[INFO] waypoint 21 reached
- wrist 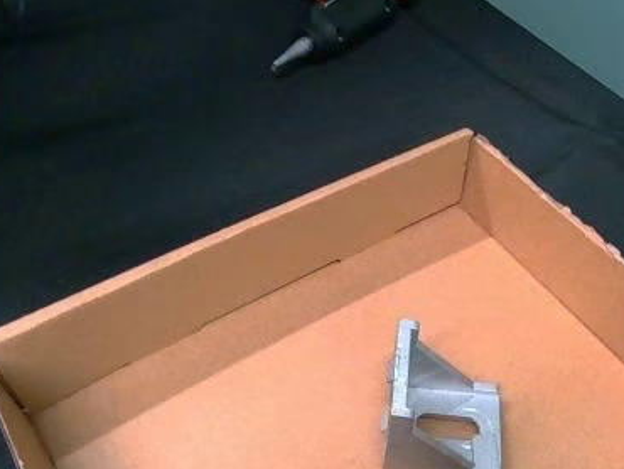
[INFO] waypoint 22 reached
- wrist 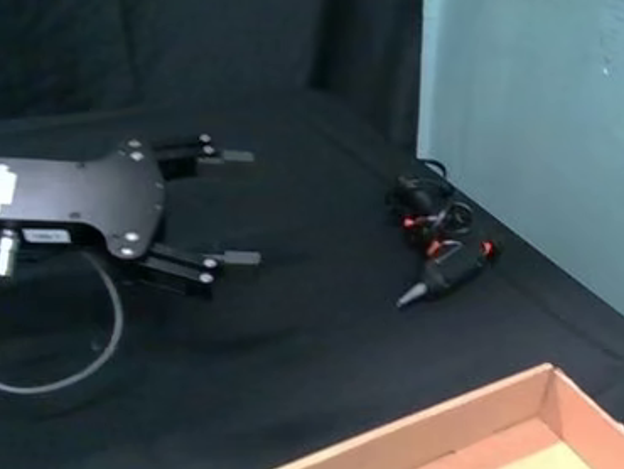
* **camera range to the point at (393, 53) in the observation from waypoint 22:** 104 centimetres
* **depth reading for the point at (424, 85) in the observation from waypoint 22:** 113 centimetres
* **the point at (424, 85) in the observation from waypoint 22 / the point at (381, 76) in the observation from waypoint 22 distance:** 11 centimetres
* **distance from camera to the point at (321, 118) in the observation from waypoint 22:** 78 centimetres
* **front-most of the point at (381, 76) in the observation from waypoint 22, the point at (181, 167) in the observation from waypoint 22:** the point at (181, 167) in the observation from waypoint 22
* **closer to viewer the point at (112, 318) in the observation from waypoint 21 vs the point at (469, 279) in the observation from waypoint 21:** the point at (112, 318) in the observation from waypoint 21
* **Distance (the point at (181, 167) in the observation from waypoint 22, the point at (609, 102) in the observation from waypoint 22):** 60 centimetres
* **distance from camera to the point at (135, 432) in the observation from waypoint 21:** 23 centimetres
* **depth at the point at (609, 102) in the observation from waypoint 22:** 79 centimetres
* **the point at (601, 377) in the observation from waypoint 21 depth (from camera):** 24 centimetres
